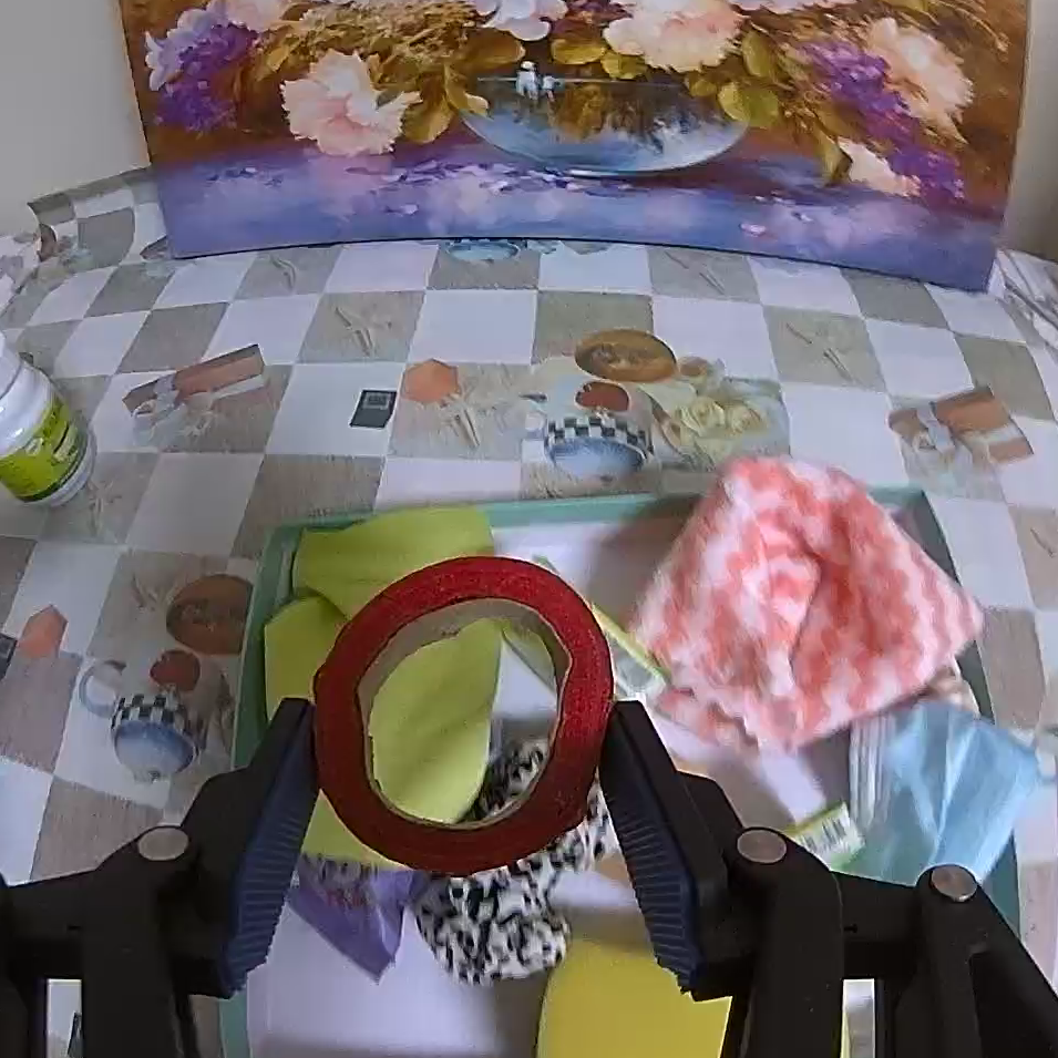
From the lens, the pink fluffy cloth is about 232 mm away.
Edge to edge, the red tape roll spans 51 mm.
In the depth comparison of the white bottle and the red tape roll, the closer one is the red tape roll.
